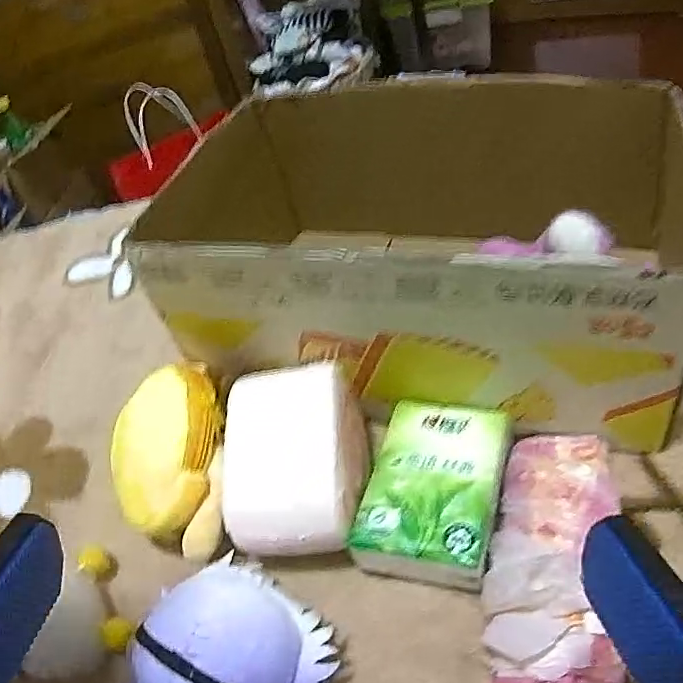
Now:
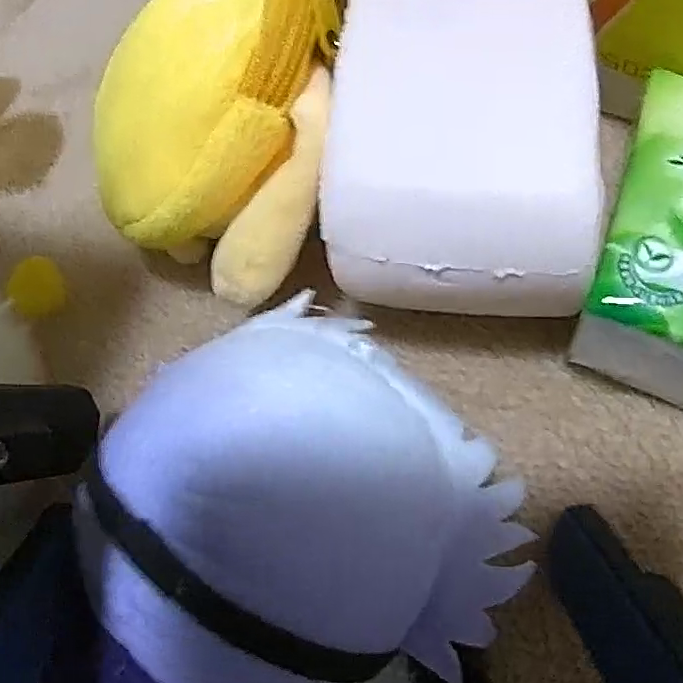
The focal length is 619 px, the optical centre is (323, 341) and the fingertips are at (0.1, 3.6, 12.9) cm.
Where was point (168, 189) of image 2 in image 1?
[157, 510]
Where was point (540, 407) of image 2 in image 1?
[348, 592]
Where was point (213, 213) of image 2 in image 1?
[179, 521]
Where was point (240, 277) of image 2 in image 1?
[196, 548]
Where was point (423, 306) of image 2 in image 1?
[278, 553]
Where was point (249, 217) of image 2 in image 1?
[196, 521]
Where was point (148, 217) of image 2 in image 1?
[149, 523]
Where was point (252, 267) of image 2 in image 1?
[201, 543]
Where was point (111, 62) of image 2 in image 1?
[115, 433]
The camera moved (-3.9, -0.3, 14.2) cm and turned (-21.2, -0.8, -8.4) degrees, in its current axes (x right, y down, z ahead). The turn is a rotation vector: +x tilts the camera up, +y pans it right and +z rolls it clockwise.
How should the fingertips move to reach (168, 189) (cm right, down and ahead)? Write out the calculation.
In image 1: (157, 510)
Lens distortion: too large to triangulate
Depth ≈ 12.0 cm
Right of the camera ≈ -3.1 cm
Down from the camera ≈ -3.1 cm
From the fingertips = (right, down, depth) - fingertips = (-3.1, -3.1, 12.0) - (0.1, 3.6, 12.9) = (-3.2, -6.7, -0.9) cm
Between the fingers? no
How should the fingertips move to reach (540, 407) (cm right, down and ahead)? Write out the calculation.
In image 1: (348, 592)
Lens distortion: significant, but it mostly cancels in the depth
With the camera's turn undone = (348, 592) rotated by (21.2, 0.8, 8.4) degrees = (336, 353)
Disparity in x = 336 - 540 = -204 px
Pixels from centre = 336 - 323 = 13 px
Depth = (focal length · move right - pixels from centre · move ahead) / disparity = (619 · (-3.9) - 13 · 14.2) / (-204) = (-2414.1 - 184.6) / (-204) = -2598.7 / (-204) = 12.7 cm
Right of the camera ≈ 4.7 cm
Down from the camera ≈ 1.4 cm
From the fingertips = (right, down, depth) - fingertips = (4.7, 1.4, 12.7) - (0.1, 3.6, 12.9) = (4.6, -2.2, -0.2) cm
Between the fingers? no
